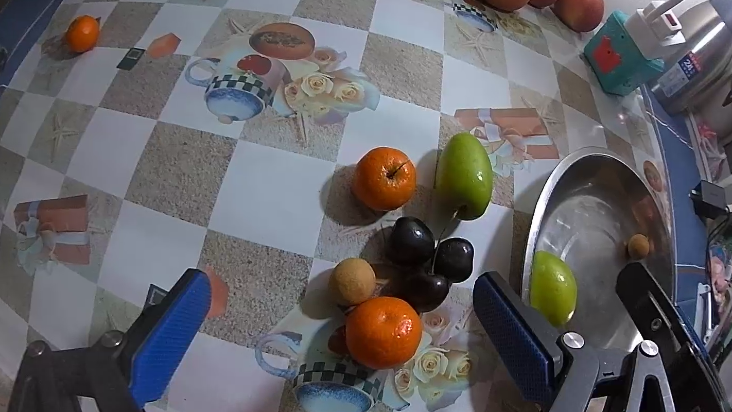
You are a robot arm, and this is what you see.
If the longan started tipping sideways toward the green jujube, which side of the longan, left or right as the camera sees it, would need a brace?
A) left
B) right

B

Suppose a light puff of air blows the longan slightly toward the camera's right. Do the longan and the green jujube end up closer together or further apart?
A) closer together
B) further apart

A

